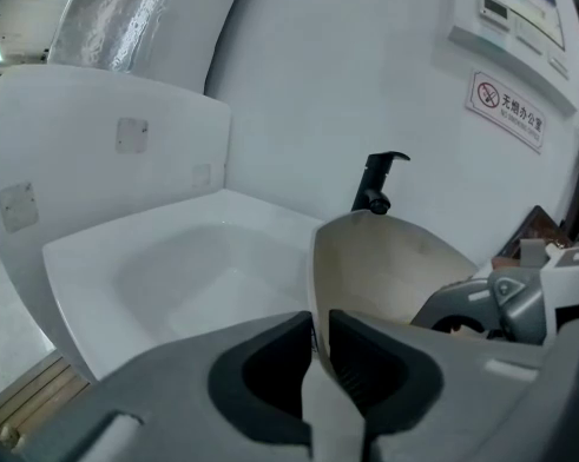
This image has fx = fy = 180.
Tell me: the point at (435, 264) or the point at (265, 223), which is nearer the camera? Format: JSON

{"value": "point at (435, 264)"}

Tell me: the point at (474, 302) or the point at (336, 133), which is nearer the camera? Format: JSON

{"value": "point at (474, 302)"}

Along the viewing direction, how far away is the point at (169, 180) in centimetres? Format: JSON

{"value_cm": 35}

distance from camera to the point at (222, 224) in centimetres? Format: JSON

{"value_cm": 32}

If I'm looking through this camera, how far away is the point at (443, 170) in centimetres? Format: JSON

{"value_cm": 29}

